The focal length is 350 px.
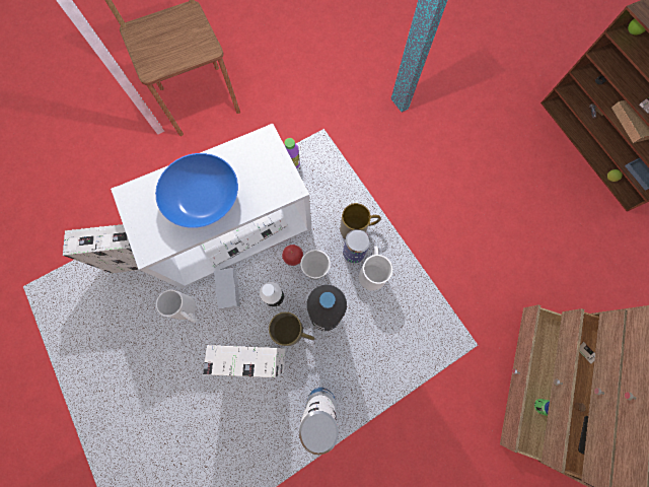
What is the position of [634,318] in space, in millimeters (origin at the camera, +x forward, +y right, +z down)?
(1374, 1222, 294)

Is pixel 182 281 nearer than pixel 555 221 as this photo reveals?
Yes

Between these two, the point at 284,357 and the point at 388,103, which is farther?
the point at 388,103

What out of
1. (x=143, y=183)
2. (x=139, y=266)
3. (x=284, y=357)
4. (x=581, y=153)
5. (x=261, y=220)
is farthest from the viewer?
(x=581, y=153)

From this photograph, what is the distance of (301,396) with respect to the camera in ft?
3.01

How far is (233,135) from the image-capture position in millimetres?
2162

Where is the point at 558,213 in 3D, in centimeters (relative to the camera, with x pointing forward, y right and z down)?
(202.9, 136.1, -17.4)

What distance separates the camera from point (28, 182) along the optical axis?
205.6 cm

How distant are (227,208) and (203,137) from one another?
1.59 m

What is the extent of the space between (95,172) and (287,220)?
1.66 metres

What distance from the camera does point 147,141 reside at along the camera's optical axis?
2.14 m

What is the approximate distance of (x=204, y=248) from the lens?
1.01 metres

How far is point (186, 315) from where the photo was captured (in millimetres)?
893

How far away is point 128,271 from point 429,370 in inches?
35.28

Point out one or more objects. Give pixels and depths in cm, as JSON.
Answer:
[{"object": "mug", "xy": [172, 304], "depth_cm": 98.0}, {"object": "bowl", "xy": [197, 190], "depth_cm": 81.3}, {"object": "bottle", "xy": [326, 306], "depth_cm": 68.0}]

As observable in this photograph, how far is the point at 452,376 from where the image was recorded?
1761 mm

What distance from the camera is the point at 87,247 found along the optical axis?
32.49 inches

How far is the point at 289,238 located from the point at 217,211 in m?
0.29
